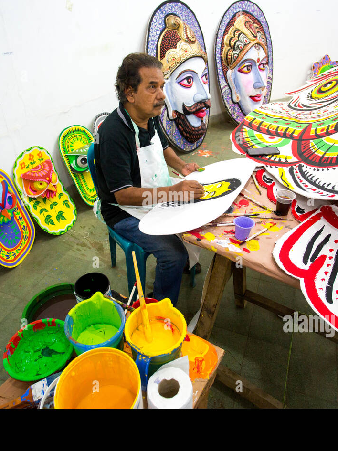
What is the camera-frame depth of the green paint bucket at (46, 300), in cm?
166.9
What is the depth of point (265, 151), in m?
1.874
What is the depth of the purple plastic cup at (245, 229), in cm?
125.9
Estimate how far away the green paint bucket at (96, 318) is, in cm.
108.0
